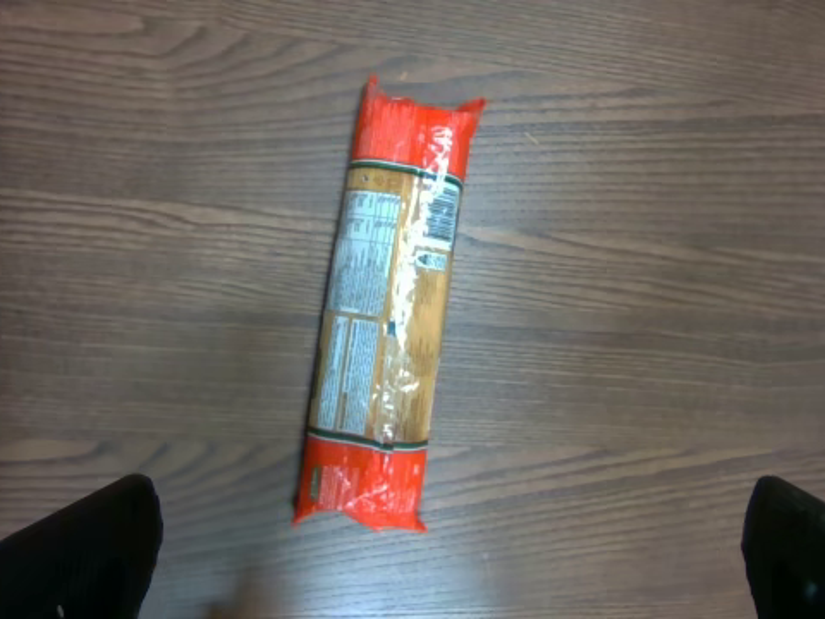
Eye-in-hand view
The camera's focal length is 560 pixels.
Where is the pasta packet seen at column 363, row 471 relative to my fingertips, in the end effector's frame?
51mm to the left, then 179mm down, then 207mm forward
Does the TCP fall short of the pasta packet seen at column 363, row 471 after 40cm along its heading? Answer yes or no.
no
